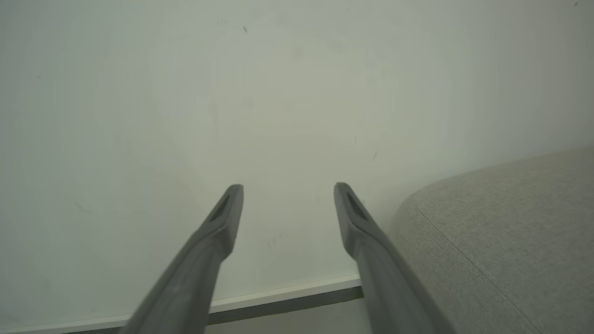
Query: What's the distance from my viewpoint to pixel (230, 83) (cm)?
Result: 36.6 cm
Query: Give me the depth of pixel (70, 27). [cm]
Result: 33.4 cm
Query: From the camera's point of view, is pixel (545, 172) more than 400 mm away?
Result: No
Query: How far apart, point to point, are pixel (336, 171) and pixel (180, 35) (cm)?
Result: 33.5 cm
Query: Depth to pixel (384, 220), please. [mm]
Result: 457 mm
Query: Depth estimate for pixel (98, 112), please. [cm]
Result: 37.8 cm
